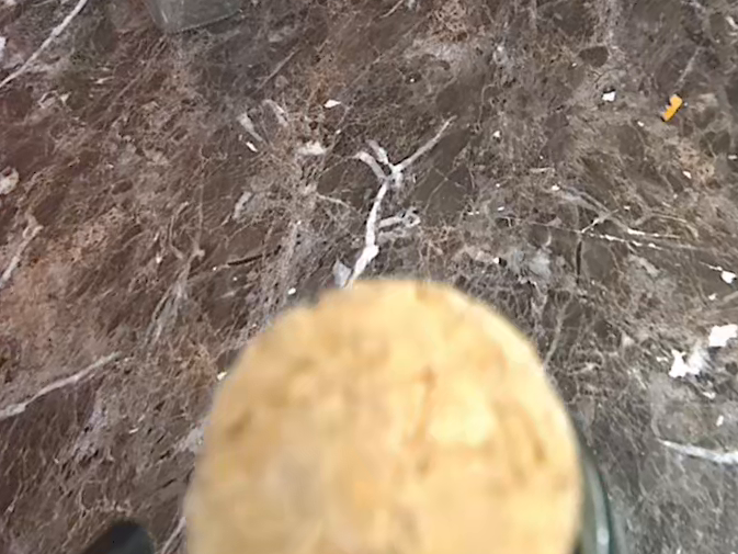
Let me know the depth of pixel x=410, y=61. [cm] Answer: 42.5 cm
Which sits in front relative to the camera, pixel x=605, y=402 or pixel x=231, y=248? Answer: Pixel x=605, y=402
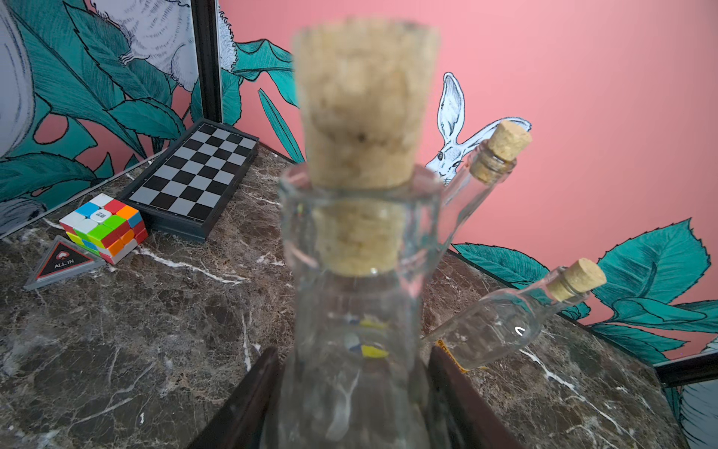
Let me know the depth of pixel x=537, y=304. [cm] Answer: 23.3 cm
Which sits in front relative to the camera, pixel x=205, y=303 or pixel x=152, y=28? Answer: Pixel x=205, y=303
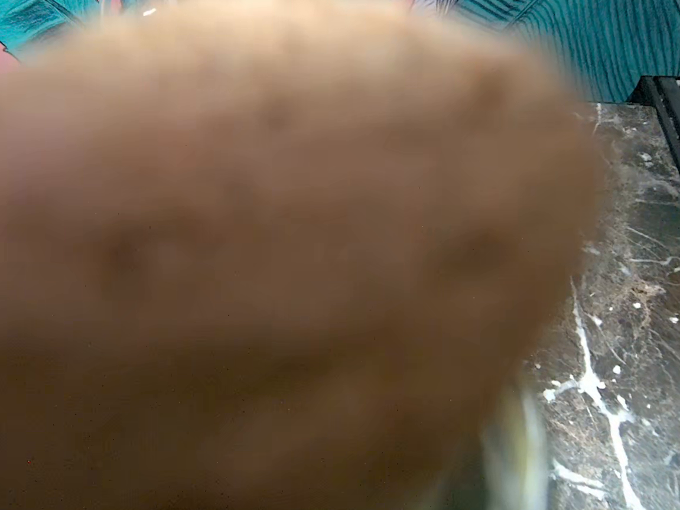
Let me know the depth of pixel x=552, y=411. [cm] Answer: 27.2 cm
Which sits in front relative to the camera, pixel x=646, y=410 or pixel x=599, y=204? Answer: Pixel x=646, y=410
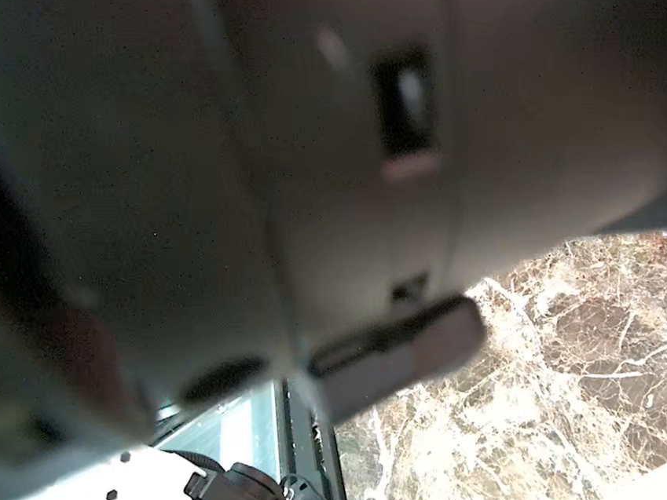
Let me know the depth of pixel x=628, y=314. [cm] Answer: 39.0 cm
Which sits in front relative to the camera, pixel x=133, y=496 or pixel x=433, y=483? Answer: Pixel x=133, y=496
